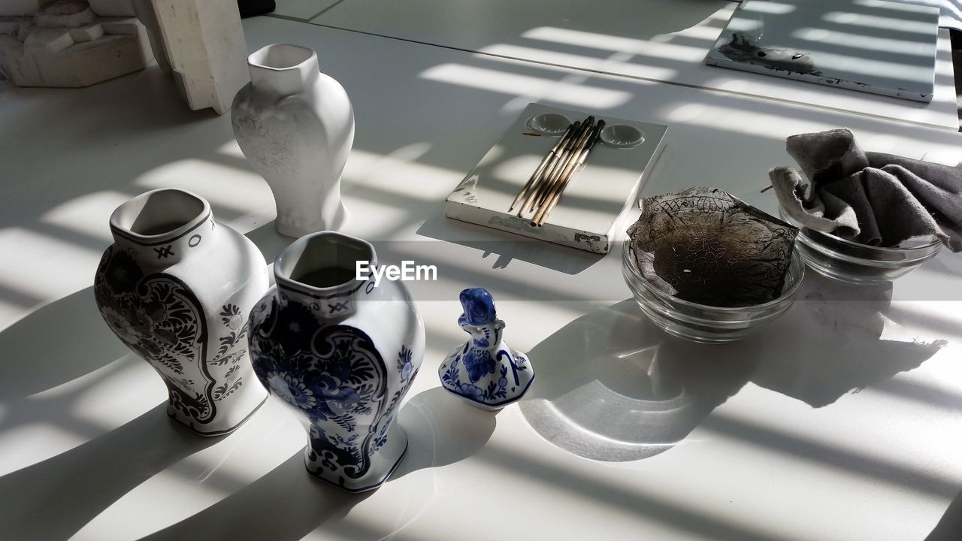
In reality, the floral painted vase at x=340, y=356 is 11.0 cm wide.
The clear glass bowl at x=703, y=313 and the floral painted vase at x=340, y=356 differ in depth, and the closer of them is the floral painted vase.
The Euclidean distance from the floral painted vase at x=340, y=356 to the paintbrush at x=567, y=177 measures 39.7 cm.
